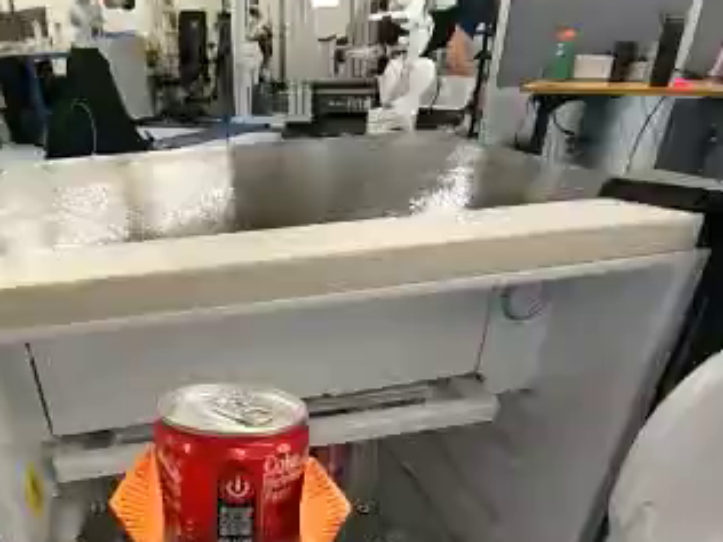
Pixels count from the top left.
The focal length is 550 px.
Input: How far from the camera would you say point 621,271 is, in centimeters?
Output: About 35.4 centimeters
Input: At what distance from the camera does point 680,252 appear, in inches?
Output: About 14.2 inches
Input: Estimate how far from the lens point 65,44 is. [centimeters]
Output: About 615.5 centimeters
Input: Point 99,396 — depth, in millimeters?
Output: About 307 millimeters
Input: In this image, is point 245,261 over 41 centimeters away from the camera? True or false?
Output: False
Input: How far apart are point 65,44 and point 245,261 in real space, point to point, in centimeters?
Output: About 715.2 centimeters
